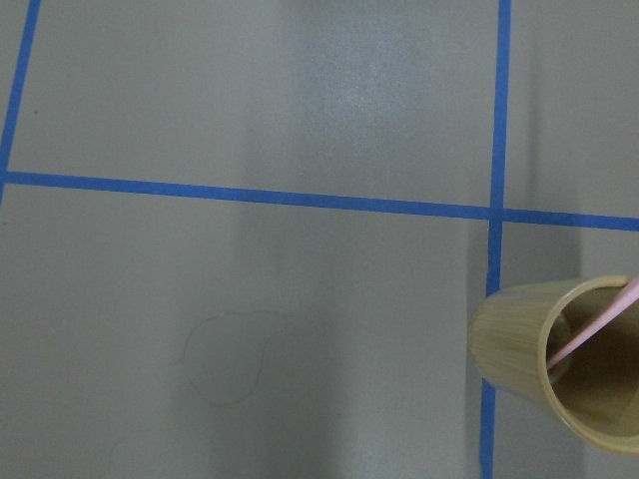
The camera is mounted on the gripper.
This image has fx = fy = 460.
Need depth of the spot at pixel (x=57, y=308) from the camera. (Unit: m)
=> 0.361
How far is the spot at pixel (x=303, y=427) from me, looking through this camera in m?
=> 0.342
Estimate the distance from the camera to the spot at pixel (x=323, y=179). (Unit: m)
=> 0.366
